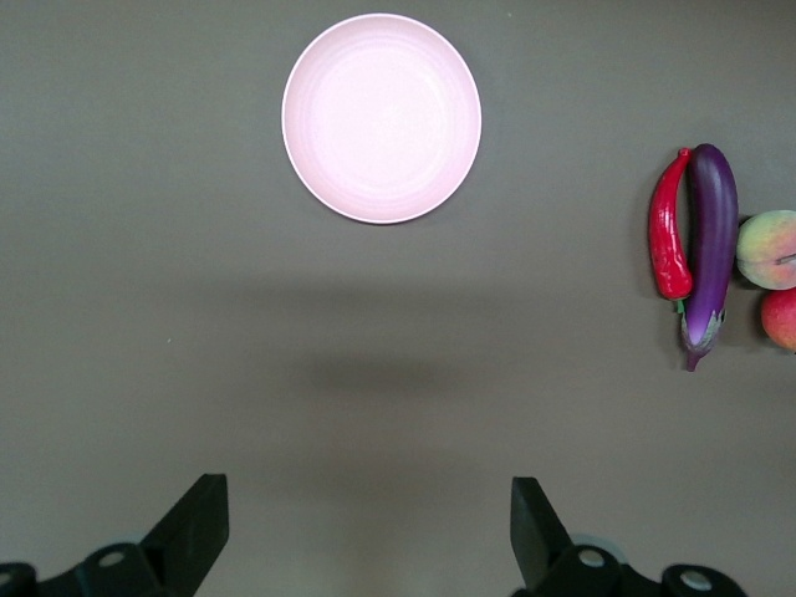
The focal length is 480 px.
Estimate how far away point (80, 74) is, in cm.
47.8
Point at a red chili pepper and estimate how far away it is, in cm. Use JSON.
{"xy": [673, 276], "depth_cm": 51.7}
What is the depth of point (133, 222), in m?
0.51
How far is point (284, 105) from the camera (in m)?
0.47
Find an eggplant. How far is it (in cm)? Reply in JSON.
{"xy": [712, 180], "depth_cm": 49.1}
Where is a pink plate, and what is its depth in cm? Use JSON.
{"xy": [382, 106], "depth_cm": 48.9}
